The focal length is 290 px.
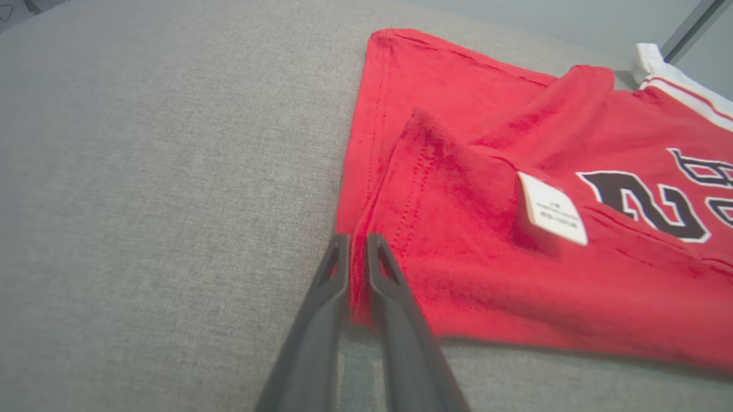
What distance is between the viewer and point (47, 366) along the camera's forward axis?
0.308 ft

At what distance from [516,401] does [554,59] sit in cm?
28.8

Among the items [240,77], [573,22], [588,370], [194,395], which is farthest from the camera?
[573,22]

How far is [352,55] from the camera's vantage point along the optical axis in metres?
0.215

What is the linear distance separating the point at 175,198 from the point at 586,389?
19.5 centimetres

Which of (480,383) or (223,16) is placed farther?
(223,16)

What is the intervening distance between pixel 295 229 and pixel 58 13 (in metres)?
0.303

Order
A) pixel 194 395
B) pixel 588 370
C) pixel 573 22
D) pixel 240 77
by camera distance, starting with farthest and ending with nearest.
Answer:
pixel 573 22 > pixel 240 77 > pixel 588 370 > pixel 194 395

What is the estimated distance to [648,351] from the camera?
122mm

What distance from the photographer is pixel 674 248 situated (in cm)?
13.8

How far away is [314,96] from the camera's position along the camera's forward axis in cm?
18.0

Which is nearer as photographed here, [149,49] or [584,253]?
[584,253]

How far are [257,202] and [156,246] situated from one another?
4.5cm

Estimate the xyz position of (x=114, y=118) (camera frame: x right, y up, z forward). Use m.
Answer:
(-0.138, 0.048, 0.150)

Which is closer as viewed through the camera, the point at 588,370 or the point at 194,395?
the point at 194,395

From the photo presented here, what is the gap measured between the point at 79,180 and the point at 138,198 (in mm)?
31

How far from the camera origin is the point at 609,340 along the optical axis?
0.393 feet

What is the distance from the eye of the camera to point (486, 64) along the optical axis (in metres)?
0.222

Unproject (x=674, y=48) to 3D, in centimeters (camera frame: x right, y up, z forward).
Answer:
(67.6, 34.5, 59.9)

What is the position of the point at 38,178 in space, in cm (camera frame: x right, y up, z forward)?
(-15.4, 1.3, 12.5)

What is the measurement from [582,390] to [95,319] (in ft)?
0.635

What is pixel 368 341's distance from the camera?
0.114m

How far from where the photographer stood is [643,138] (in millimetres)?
197
